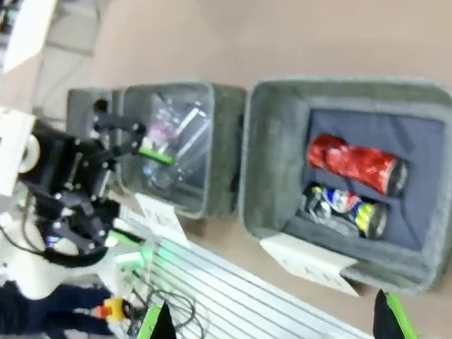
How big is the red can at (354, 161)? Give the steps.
Real size ≈ 13.5 cm
Opposite edges: (311, 144), (405, 181)
Size in the image = √((405 − 311)² + (181 − 144)²) = 101 px
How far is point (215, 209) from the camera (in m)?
0.614
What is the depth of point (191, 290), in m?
0.964
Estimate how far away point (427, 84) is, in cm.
33.1
